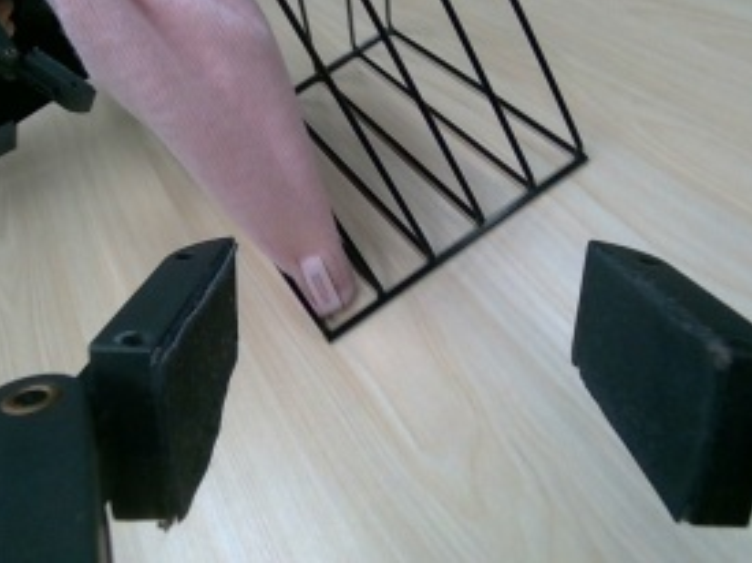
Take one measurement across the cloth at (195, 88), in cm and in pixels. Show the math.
Actual size ≈ 5.4 cm
Endpoints: (154, 129), (264, 22)
Size in pixels = √((264 − 154)² + (129 − 22)²) = 153 px
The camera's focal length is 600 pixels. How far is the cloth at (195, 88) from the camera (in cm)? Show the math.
Depth = focal length × actual size ÷ size in pixels = 600 × 5.4 ÷ 153 = 21.2 cm
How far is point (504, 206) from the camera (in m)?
0.293
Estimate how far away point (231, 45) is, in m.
0.205
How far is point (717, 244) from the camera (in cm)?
25.0
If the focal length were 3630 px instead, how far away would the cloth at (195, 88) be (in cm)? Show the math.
Depth = focal length × actual size ÷ size in pixels = 3630 × 5.4 ÷ 153 = 128.1 cm
